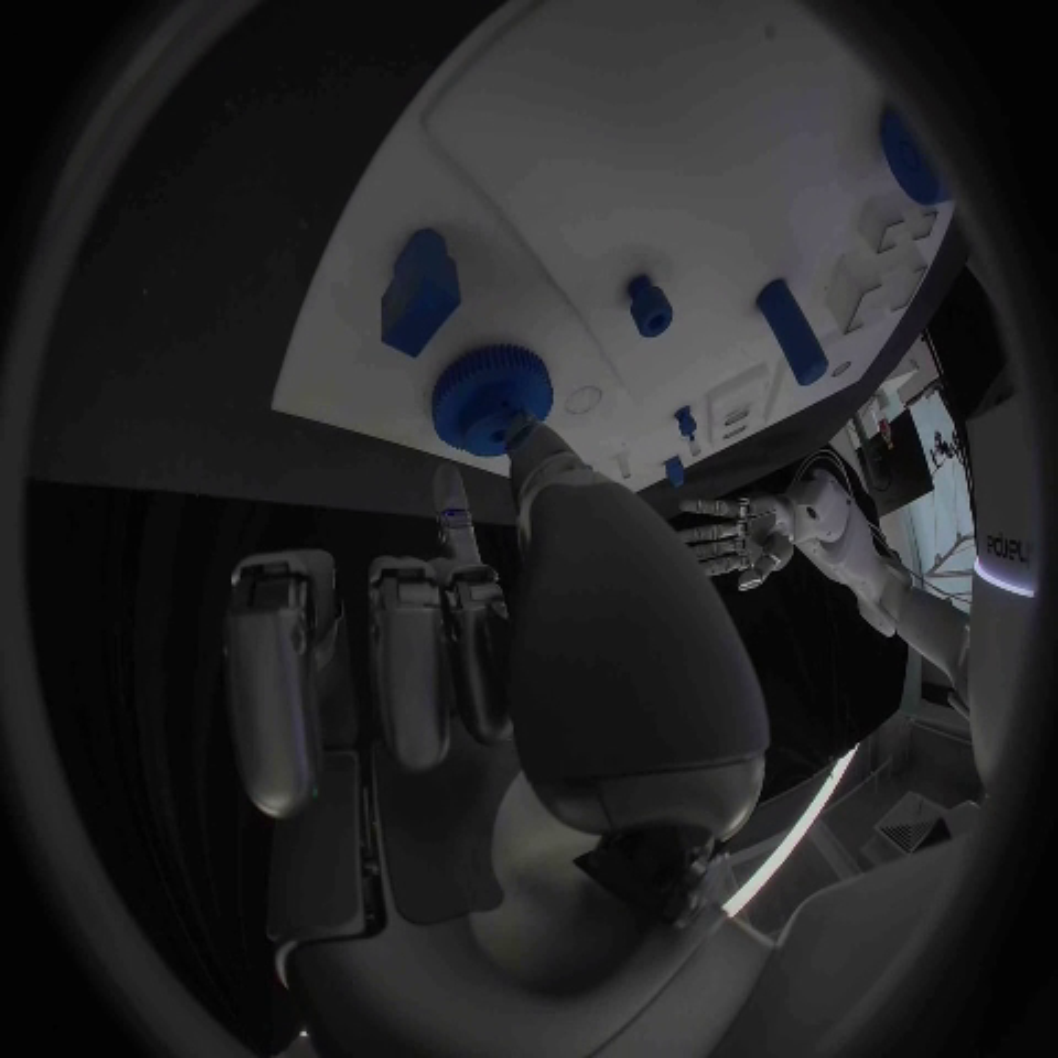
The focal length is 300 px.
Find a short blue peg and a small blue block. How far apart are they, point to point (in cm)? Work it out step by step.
Short blue peg: pixel (646, 305), depth ≈ 8.2 cm
Small blue block: pixel (417, 289), depth ≈ 6.0 cm
Gap across the image ≈ 6.7 cm
Depth gap = 8.2 - 6.0 = 2.2 cm
Distance = sqrt(gap across the image^2 + depth gap^2) = sqrt(6.7^2 + 2.2^2) = 7.1 cm
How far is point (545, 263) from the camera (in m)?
0.07
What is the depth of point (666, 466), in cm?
30.8
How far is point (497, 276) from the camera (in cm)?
8.9
